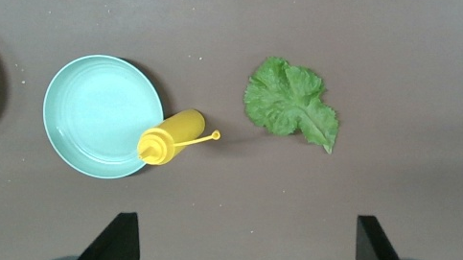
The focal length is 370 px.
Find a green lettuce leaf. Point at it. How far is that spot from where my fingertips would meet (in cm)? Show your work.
Where the fingertips would meet: at (251, 224), depth ~ 16.4 cm
Green lettuce leaf: at (283, 102), depth ~ 56.6 cm
Ahead = object depth - fingertip depth = 56.6 - 16.4 = 40.2 cm
Right of the fingertips ~ 2.2 cm
Down from the fingertips ~ -4.0 cm
Straight-line distance = sqrt(ahead**2 + right**2 + down**2) = sqrt(40.2**2 + 2.2**2 + (-4.0)**2) = 40.5 cm
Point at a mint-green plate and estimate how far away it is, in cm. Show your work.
Pixel: (102, 102)
Edge pixels: (78, 170), (122, 60)
Apparent span = sqrt((122 - 78)**2 + (170 - 60)**2) = 118 px
True span ~ 19.5 cm
Depth = focal length * true span / apparent span = 370 * 19.5 / 118 = 61.1 cm
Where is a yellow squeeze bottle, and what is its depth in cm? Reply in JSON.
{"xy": [161, 142], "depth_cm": 44.4}
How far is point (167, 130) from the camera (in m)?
0.46
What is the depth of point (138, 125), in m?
0.60
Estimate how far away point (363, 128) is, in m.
0.57
